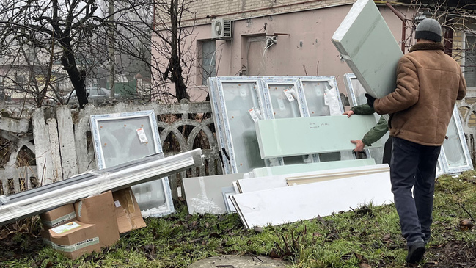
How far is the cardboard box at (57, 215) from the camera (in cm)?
429.3
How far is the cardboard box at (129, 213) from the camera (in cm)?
464.8
